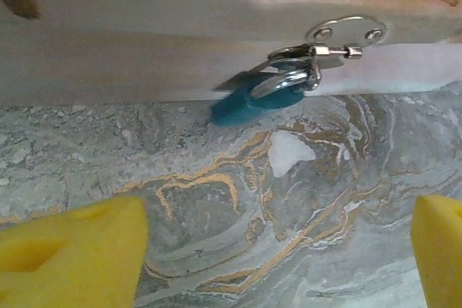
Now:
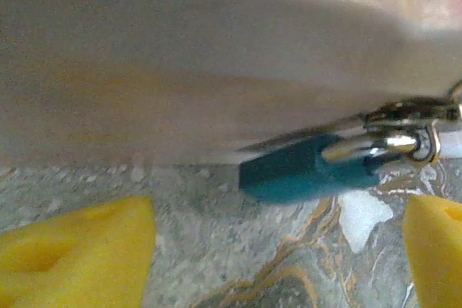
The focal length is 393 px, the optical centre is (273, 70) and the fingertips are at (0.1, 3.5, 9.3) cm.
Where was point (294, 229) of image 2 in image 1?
[230, 150]
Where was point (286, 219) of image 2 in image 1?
[225, 141]
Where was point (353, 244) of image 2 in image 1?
[276, 171]
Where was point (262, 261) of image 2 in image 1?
[200, 166]
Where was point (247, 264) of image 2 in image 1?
[188, 165]
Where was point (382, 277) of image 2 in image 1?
[294, 199]
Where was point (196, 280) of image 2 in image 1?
[148, 166]
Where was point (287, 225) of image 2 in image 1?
[225, 145]
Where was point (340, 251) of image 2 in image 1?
[264, 173]
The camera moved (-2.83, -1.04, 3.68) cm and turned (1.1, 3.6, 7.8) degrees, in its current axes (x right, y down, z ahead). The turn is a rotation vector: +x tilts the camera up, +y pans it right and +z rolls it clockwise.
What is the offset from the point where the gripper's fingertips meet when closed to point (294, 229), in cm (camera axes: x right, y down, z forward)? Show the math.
Match in image 1: (230, 150)
Lens distortion: small
Without the rotation = (230, 150) rotated by (-1.1, -3.6, -7.8) degrees = (217, 165)
Shift in x = 217 - 294 = -77 px
Pixels from centre = 217 - 273 = -56 px
Depth = (focal length * move right - pixels from centre * move ahead) / shift = (393 * (-2.83) - (-56) * 3.68) / (-77) = (-1112.19 - (-206.08)) / (-77) = -906.11 / (-77) = 11.8 cm
Right of the camera = (x - centre x) * depth / focal length = (294 - 273) * 11.8 / 393 = 0.6 cm
Down from the camera = (y - centre y) * depth / focal length = (229 - 70) * 11.8 / 393 = 4.8 cm
Offset = (right, down, depth) - fingertips = (0.6, 4.8, 11.8) - (0.1, 3.5, 9.3) = (0.5, 1.3, 2.5) cm
If I closed now, would that point be between the fingertips? no
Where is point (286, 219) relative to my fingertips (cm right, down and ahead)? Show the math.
Match in image 1: (225, 141)
Lens distortion: small
Without the rotation = (225, 141) rotated by (-1.1, -3.6, -7.8) degrees = (210, 157)
Shift in x = 210 - 286 = -76 px
Pixels from centre = 210 - 273 = -63 px
Depth = (focal length * move right - pixels from centre * move ahead) / shift = (393 * (-2.83) - (-63) * 3.68) / (-76) = (-1112.19 - (-231.84)) / (-76) = -880.35 / (-76) = 11.6 cm
Right of the camera = (x - centre x) * depth / focal length = (286 - 273) * 11.6 / 393 = 0.4 cm
Down from the camera = (y - centre y) * depth / focal length = (219 - 70) * 11.6 / 393 = 4.4 cm
Offset = (right, down, depth) - fingertips = (0.4, 4.4, 11.6) - (0.1, 3.5, 9.3) = (0.3, 0.9, 2.3) cm
If I closed now, would that point be between the fingertips? no
